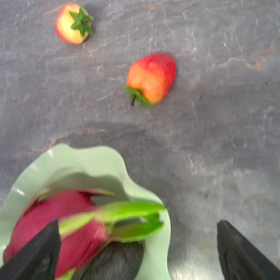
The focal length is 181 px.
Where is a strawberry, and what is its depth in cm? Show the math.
Pixel: (152, 78)
Opposite edges: (139, 59), (168, 92)
Size in pixels = sqrt((168 - 139)**2 + (92 - 59)**2) = 44 px
True size ~ 5.3 cm
Distance from the camera = focal length * true size / size in pixels = 181 * 5.3 / 44 = 21.8 cm
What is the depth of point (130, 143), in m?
0.26
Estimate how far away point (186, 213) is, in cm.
21.6
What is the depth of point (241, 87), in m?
0.22
